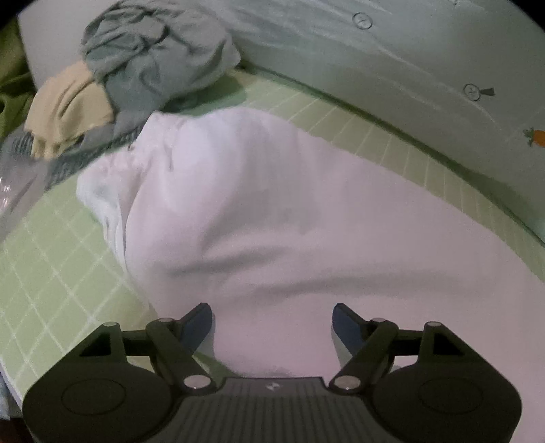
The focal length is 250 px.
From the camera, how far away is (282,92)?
1.343ft

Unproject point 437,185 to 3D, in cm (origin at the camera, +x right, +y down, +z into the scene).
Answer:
(25.5, -9.3, 31.9)

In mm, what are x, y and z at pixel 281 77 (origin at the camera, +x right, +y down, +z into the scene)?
(22, -349, 437)

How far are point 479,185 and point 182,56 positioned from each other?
1.743 ft

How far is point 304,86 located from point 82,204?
44.7 centimetres

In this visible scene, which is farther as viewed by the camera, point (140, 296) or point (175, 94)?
point (175, 94)

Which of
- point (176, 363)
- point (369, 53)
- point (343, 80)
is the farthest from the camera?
point (343, 80)

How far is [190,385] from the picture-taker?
0.057 meters

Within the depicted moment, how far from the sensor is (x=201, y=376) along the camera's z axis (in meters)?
0.061

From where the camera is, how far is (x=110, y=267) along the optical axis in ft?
0.683

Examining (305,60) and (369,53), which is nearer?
(369,53)

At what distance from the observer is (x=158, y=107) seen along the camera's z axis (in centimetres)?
29.4

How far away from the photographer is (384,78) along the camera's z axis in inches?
11.94

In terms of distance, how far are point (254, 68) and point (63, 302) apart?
54.9 cm

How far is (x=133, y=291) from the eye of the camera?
0.200 metres

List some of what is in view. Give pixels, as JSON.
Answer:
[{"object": "white garment", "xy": [273, 218]}]

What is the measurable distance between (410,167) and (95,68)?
48.1cm

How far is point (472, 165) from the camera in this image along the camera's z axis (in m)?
0.317
